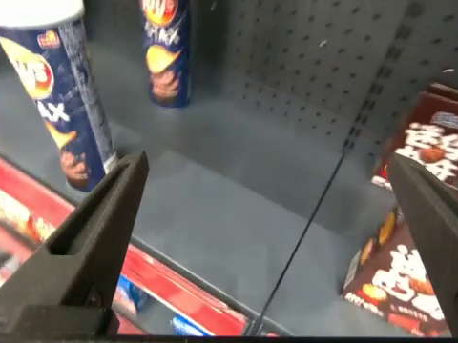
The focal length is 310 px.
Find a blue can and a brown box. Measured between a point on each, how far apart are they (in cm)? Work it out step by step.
Blue can: at (171, 37), depth ≈ 41.3 cm
Brown box: at (457, 123), depth ≈ 34.4 cm
Offset in the image plane ≈ 35.9 cm
Depth offset = 41.3 - 34.4 = 6.9 cm
Straight-line distance = √(offset in the image plane² + depth offset²) = √(35.9² + 6.9²) = 36.6 cm
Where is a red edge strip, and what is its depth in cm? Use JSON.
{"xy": [146, 272], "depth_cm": 33.0}
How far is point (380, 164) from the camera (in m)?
0.42
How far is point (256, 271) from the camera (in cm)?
32.7
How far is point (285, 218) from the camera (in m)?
0.37
